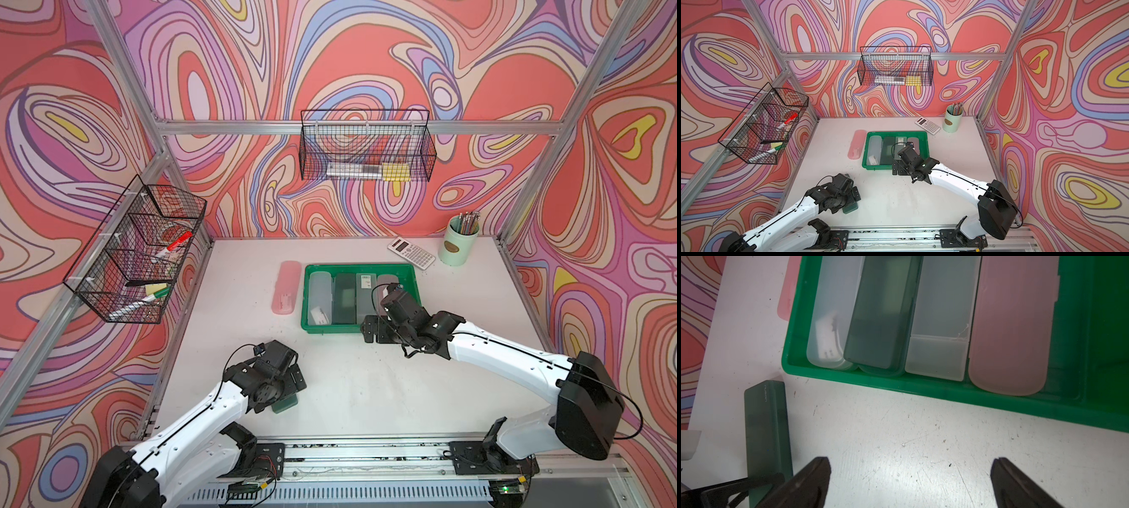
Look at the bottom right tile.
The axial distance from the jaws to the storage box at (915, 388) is 8.2 cm.
